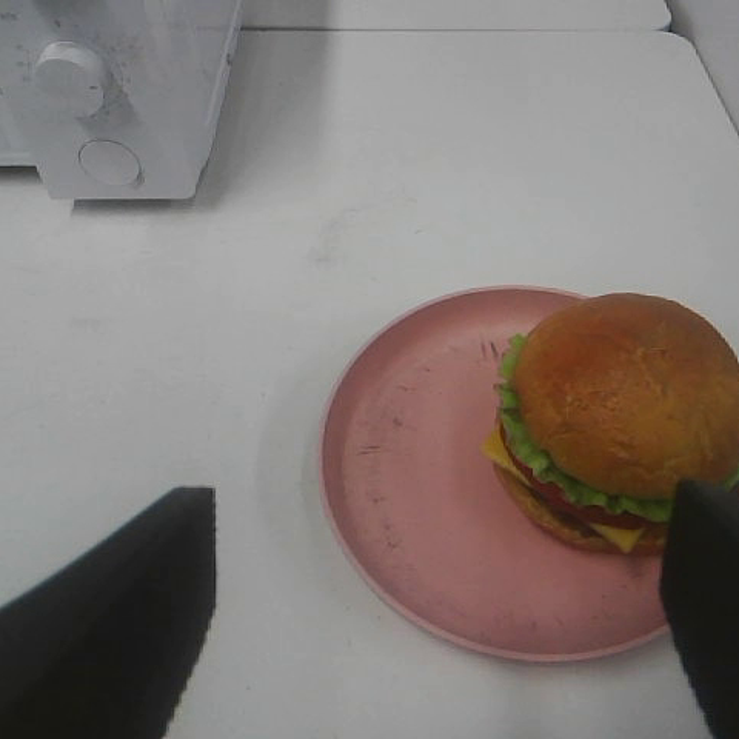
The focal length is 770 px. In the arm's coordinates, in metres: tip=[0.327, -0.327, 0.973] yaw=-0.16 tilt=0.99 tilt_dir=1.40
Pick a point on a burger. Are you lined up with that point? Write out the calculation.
Burger: pixel (627, 417)
Going straight down, the gripper lands: below the image
Error right in the image ≈ 0.079 m
Error up in the image ≈ 0.105 m
Image right, in the arm's axes = (cos(yaw), sin(yaw)) = (cos(-0.16), sin(-0.16)) = (0.987, -0.159)
Image up, in the arm's axes = (-sin(yaw), cos(yaw)) = (0.159, 0.987)
Move = error right × image right + error up × image up = 0.079 × (0.987, -0.159) + 0.105 × (0.159, 0.987) = (0.095, 0.091) m
Goal = tip + move = (0.327, -0.327) + (0.095, 0.091) = (0.422, -0.236) m
Distance to move = √(0.095² + 0.091²) = 0.132 m
Lined up (within 0.02 m)? 0.132 ≥ 0.02, so no
